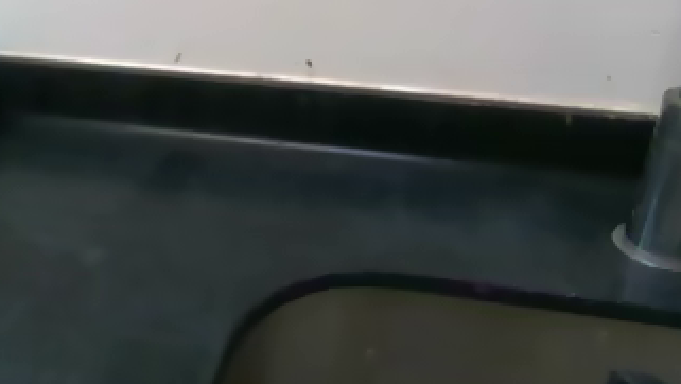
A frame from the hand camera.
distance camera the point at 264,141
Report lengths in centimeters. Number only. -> 51.2
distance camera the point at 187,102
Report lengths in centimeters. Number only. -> 50.7
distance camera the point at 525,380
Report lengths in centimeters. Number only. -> 38.5
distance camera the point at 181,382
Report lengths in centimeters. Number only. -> 31.3
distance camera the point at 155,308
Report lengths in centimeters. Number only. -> 35.3
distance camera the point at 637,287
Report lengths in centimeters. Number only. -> 39.0
